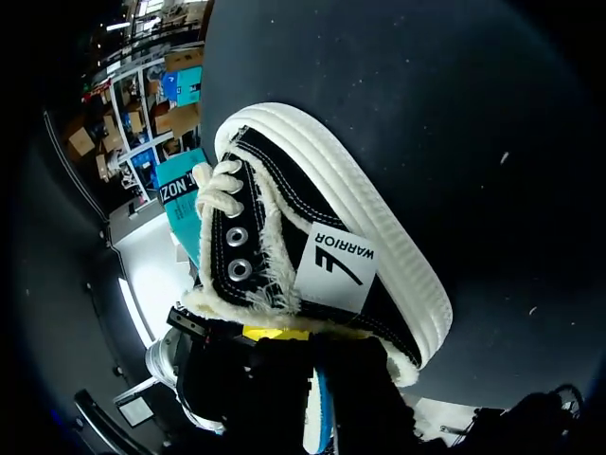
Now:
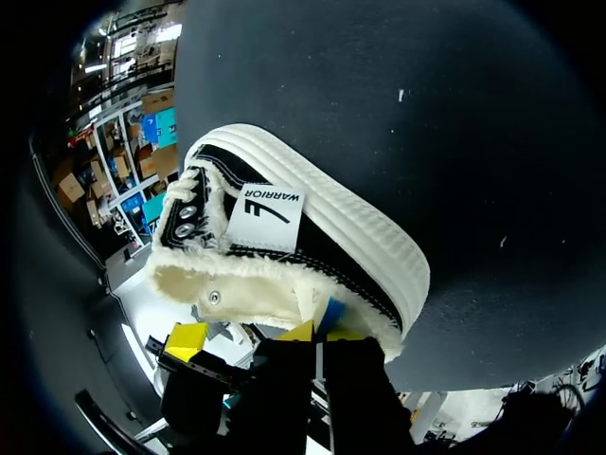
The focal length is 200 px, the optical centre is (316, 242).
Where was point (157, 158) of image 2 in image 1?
[174, 116]
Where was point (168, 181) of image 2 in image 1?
[182, 141]
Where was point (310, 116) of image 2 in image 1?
[391, 130]
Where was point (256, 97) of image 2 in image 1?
[319, 82]
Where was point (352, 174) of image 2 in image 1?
[422, 210]
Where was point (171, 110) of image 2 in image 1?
[196, 69]
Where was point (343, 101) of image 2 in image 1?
[437, 133]
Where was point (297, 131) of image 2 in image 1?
[369, 140]
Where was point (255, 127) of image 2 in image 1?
[312, 117]
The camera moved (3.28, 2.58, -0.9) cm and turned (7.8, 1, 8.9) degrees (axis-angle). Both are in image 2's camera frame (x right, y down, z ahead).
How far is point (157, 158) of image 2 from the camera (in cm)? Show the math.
In image 1: (174, 116)
Lens distortion: too large to triangulate
Depth ~ 115.8 cm
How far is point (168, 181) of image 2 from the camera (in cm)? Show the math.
In image 1: (182, 141)
Lens distortion: too large to triangulate
Depth ~ 225.9 cm
